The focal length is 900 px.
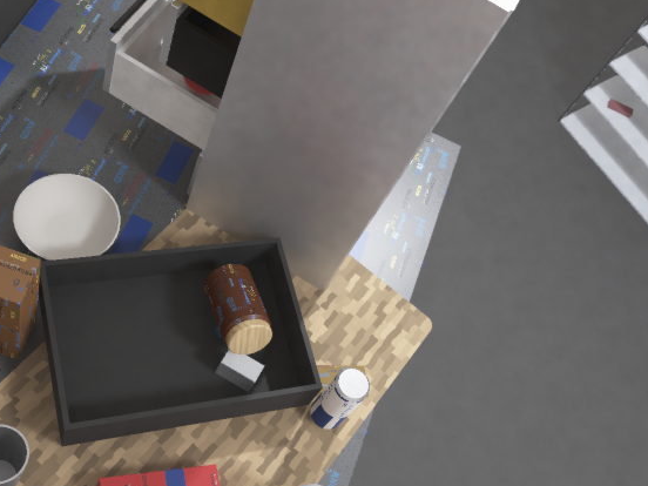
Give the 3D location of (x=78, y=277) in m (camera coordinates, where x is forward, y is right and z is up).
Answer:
(1.365, -0.377, -0.053)

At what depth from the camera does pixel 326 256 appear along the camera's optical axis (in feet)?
4.71

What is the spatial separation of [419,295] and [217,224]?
1209mm

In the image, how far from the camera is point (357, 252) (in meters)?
1.57

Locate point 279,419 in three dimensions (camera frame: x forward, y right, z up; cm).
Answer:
(137.8, -6.8, -27.2)

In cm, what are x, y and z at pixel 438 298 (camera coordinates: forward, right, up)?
(262.7, 33.2, -16.2)

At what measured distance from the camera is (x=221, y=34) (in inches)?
53.44

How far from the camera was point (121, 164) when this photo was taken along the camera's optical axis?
151.8 centimetres

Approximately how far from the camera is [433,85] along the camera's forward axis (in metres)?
1.08

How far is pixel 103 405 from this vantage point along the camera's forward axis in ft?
4.27

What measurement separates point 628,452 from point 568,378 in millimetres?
257

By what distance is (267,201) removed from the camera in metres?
1.40

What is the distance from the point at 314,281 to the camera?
1.50 metres

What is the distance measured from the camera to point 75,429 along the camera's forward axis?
1.20 m

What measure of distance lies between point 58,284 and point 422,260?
0.63 meters
